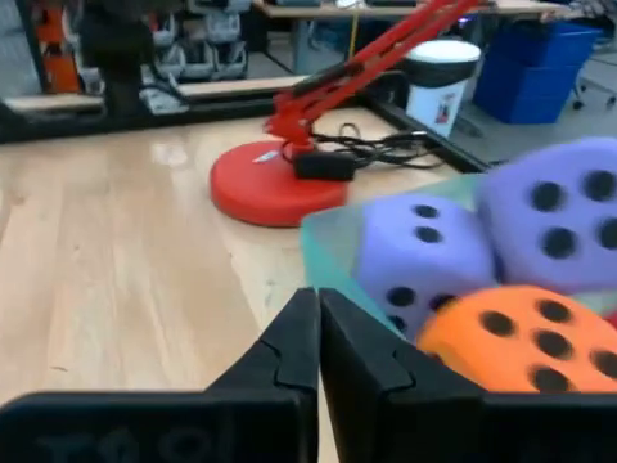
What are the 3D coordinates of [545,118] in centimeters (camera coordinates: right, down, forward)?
(156.1, -74.5, 288.3)

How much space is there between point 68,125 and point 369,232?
1.454ft

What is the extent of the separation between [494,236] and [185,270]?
0.225 meters

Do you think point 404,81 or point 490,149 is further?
point 490,149

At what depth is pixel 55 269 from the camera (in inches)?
12.56

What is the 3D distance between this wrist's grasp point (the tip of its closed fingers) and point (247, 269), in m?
0.235

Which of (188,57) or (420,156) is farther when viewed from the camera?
(188,57)

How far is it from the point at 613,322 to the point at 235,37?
200.3cm

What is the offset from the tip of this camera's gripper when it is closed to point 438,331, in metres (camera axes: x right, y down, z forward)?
(0.056, 0.025, 0.080)

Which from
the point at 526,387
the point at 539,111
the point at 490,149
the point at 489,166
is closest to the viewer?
the point at 526,387

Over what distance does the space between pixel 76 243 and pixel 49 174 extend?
0.139 m

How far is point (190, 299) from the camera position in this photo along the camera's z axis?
30.8 cm

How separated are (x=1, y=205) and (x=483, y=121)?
293.6 cm

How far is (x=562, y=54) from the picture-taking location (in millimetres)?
2619

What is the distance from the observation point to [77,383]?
0.794ft

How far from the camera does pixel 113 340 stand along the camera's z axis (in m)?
0.271

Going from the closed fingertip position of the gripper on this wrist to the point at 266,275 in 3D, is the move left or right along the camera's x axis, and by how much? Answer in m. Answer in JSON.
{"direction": "left", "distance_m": 0.036}

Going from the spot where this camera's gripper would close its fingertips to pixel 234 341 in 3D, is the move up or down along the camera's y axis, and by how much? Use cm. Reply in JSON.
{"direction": "down", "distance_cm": 5.6}

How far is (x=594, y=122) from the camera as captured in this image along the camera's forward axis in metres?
2.891

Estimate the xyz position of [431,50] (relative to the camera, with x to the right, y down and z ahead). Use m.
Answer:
(0.577, -0.858, 2.028)

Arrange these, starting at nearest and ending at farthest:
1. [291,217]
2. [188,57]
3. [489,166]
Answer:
[291,217] < [489,166] < [188,57]

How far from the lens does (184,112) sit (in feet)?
1.824

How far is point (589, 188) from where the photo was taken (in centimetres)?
22.4

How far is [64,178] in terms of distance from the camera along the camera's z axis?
0.430 meters

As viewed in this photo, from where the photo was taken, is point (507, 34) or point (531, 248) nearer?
point (531, 248)

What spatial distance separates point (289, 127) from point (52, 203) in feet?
0.805

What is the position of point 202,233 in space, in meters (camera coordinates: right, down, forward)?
(-0.097, 0.002, 0.373)
